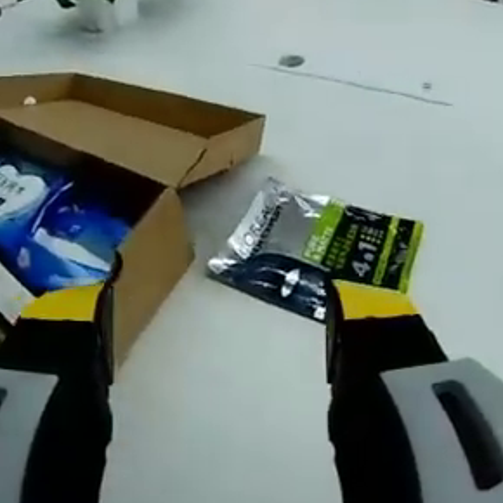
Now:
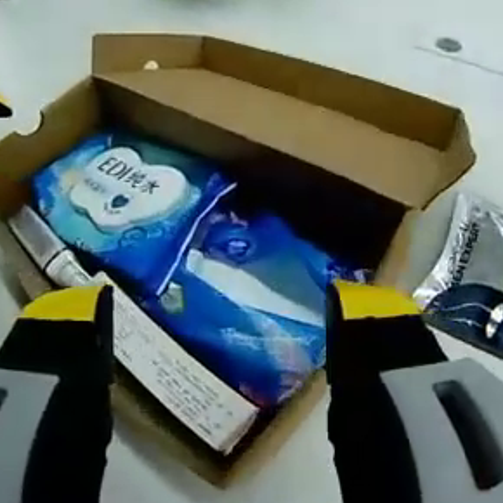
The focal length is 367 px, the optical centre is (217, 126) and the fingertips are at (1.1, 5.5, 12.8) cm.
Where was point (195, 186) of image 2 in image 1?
[48, 187]
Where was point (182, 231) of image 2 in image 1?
[35, 216]
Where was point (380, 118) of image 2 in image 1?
[177, 123]
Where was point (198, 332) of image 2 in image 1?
[39, 280]
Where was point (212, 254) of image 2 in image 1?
[58, 233]
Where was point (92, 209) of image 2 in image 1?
out of view
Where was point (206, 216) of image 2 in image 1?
[51, 205]
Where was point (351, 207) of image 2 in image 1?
[145, 192]
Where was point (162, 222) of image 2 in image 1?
[26, 213]
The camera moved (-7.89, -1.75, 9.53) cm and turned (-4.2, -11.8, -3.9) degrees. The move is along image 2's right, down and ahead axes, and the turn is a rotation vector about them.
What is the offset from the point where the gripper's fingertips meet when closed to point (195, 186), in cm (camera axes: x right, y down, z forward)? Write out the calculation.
Match in image 1: (48, 187)
Lens distortion: too large to triangulate
Estimated depth ≈ 25.3 cm
Right of the camera = (x − centre x) × depth ÷ focal length = (195 − 217) × 25.3 ÷ 367 = -1.5 cm
Down from the camera = (y − centre y) × depth ÷ focal length = (186 − 126) × 25.3 ÷ 367 = 4.1 cm
From the fingertips = (right, down, depth) − fingertips = (-1.5, 4.1, 25.3) − (1.1, 5.5, 12.8) = (-2.6, -1.4, 12.5) cm
Between the fingers? no
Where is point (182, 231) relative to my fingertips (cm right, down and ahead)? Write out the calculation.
Match in image 1: (35, 216)
Lens distortion: too large to triangulate
Estimated depth ≈ 22.1 cm
Right of the camera ≈ -2.1 cm
Down from the camera ≈ 6.5 cm
From the fingertips = (right, down, depth) − fingertips = (-2.1, 6.5, 22.1) − (1.1, 5.5, 12.8) = (-3.2, 1.0, 9.3) cm
Between the fingers? no
